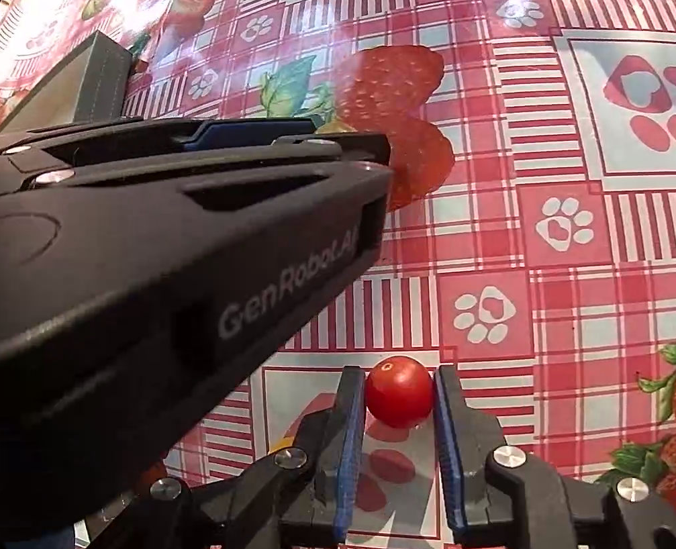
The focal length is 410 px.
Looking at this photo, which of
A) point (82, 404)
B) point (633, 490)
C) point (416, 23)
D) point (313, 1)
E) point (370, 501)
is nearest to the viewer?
point (82, 404)

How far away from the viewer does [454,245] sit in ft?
0.431

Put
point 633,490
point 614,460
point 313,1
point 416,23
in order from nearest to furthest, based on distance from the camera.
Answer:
point 633,490 → point 614,460 → point 416,23 → point 313,1

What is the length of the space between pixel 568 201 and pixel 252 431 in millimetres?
142

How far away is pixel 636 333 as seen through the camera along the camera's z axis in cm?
10.4

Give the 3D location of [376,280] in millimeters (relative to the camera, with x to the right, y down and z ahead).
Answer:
(13, 2, 141)

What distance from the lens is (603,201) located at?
114mm

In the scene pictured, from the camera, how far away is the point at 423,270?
0.135 metres

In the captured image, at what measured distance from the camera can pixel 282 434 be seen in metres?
0.145

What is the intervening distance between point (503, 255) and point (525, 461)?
2.82 inches

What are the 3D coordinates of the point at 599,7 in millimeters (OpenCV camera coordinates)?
(106, -116, 122)

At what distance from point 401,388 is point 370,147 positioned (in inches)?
2.93

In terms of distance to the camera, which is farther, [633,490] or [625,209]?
[625,209]

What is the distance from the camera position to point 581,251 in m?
0.115

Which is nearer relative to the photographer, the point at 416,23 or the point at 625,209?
the point at 625,209

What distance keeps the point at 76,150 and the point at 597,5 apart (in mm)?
199

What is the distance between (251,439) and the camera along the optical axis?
150 mm

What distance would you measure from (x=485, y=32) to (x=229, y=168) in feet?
0.424

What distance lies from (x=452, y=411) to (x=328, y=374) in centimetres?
5.8

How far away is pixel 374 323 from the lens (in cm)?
13.9

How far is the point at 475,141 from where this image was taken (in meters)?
0.134

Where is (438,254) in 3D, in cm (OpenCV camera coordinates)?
(3.3, -0.7, 13.3)

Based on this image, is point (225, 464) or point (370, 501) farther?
point (225, 464)
